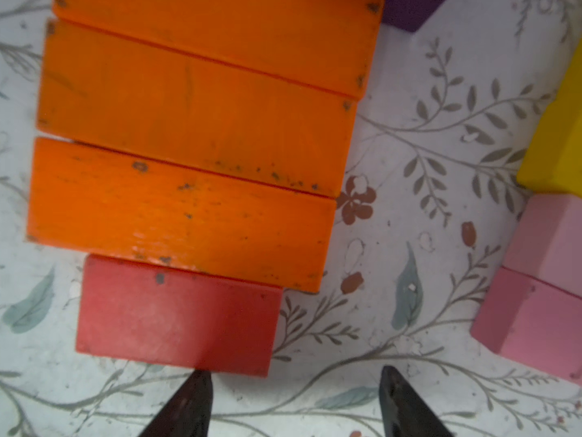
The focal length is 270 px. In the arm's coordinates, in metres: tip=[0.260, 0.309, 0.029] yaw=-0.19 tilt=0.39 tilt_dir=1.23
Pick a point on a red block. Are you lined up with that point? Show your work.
Red block: pixel (157, 315)
Going straight down, the gripper lands at: (296, 364)
Offset right in the image ≈ -0.045 m
Offset up in the image ≈ 0.026 m
Image right, in the arm's axes = (cos(yaw), sin(yaw)) = (cos(-0.19), sin(-0.19)) = (0.982, -0.189)
Image up, in the arm's axes = (-sin(yaw), cos(yaw)) = (0.189, 0.982)
Move = offset right · image right + offset up · image up = -0.045 · (0.982, -0.189) + 0.026 · (0.189, 0.982) = (-0.039, 0.034) m
Goal = tip + move = (0.260, 0.309) + (-0.039, 0.034) = (0.221, 0.343) m
Distance to move = √((-0.039)² + 0.034²) = 0.052 m
Lined up (within 0.02 m)? 0.052 ≥ 0.02, so no
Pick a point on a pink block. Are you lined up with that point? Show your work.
Pink block: pixel (535, 325)
Going straight down, the gripper lands at: (296, 364)
Offset right in the image ≈ 0.085 m
Offset up in the image ≈ 0.018 m
Image right, in the arm's axes = (cos(yaw), sin(yaw)) = (cos(-0.19), sin(-0.19)) = (0.982, -0.189)
Image up, in the arm's axes = (-sin(yaw), cos(yaw)) = (0.189, 0.982)
Move = offset right · image right + offset up · image up = 0.085 · (0.982, -0.189) + 0.018 · (0.189, 0.982) = (0.087, 0.002) m
Goal = tip + move = (0.260, 0.309) + (0.087, 0.002) = (0.347, 0.311) m
Distance to move = √(0.087² + 0.002²) = 0.087 m
Lined up (within 0.02 m)? 0.087 ≥ 0.02, so no
